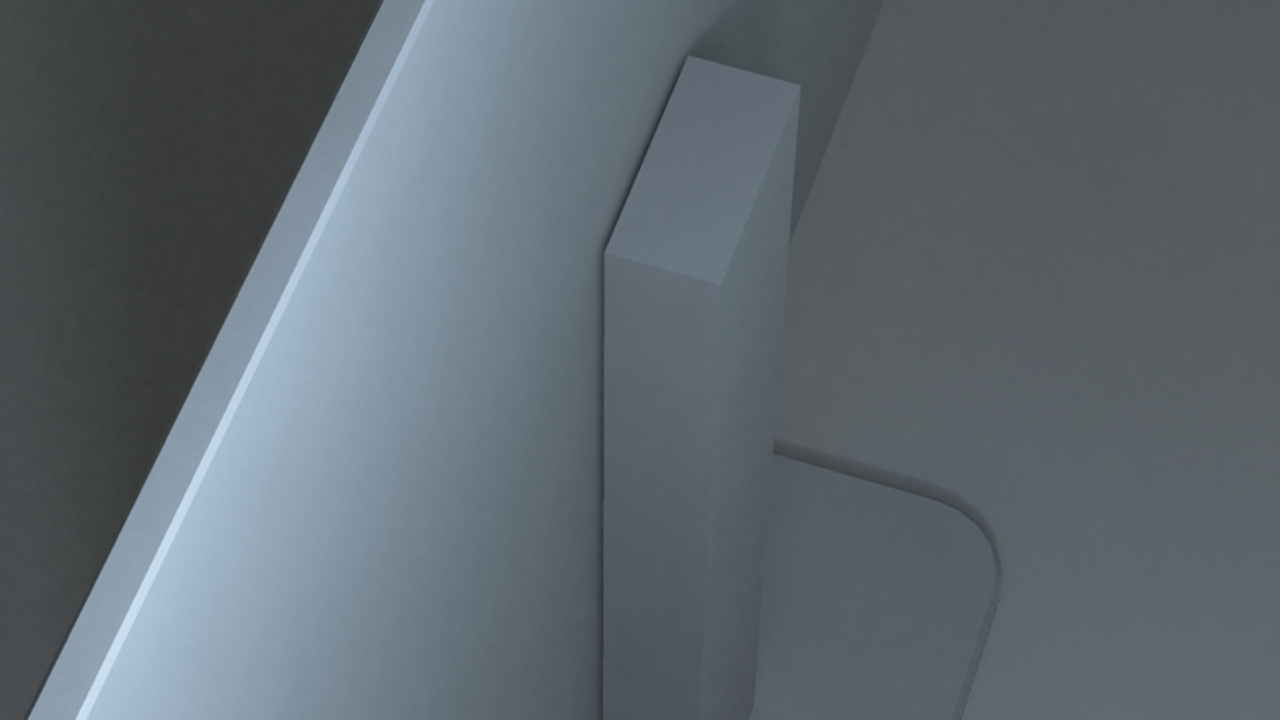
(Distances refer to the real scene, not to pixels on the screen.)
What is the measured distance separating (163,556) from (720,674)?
1.339ft

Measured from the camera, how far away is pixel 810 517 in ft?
3.287

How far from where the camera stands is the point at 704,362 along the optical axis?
2.426 ft

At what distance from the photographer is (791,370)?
1.043m

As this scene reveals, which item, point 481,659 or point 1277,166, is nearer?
point 481,659

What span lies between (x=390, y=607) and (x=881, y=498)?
396 millimetres

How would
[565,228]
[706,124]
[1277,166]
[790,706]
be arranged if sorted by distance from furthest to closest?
[1277,166]
[790,706]
[706,124]
[565,228]

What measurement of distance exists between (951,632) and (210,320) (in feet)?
0.795

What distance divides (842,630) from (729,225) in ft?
0.918

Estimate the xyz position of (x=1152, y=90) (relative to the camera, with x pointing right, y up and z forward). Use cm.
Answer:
(16.1, 8.4, 110.4)

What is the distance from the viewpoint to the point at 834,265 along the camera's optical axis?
106.5 cm

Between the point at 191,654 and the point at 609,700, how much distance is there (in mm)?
369

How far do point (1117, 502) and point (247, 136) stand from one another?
0.955 ft

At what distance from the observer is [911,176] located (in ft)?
3.557

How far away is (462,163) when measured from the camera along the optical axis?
0.588 meters

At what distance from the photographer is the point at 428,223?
22.72 inches

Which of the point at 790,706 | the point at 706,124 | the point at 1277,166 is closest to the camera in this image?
the point at 706,124

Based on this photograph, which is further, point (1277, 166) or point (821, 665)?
point (1277, 166)

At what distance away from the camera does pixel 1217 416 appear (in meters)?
1.035

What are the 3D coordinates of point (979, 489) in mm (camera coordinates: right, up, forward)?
(98, -37, 1020)

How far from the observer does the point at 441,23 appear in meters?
0.550

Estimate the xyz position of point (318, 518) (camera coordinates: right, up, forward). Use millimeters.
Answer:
(-51, -25, 561)

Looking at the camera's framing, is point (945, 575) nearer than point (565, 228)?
No
